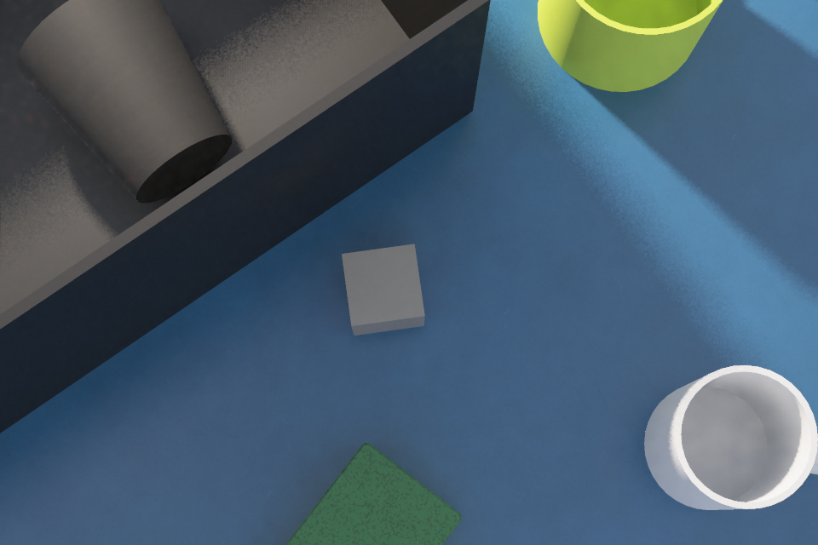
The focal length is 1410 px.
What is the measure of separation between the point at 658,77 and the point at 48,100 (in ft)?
1.059

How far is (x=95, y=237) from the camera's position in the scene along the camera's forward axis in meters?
0.760

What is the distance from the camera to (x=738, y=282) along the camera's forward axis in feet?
2.490

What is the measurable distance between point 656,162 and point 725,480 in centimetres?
17.5

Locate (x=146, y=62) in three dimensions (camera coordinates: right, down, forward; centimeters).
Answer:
(-13.1, -10.4, 70.0)

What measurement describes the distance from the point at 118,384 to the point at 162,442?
3.9 cm

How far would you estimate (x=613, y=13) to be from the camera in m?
0.781

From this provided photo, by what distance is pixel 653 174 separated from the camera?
76.9 cm

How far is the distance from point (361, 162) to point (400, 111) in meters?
0.049

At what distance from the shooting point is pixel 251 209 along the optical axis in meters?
0.666

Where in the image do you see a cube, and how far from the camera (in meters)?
[383, 289], 0.720 meters

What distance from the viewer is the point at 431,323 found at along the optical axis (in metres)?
0.755

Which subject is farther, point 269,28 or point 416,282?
point 269,28

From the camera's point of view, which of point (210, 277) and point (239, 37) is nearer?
point (210, 277)

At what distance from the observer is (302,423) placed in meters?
0.746

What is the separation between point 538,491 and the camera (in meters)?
0.740

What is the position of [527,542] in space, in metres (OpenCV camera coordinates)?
(0.062, 0.141, 0.735)

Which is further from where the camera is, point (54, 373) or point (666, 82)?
point (666, 82)
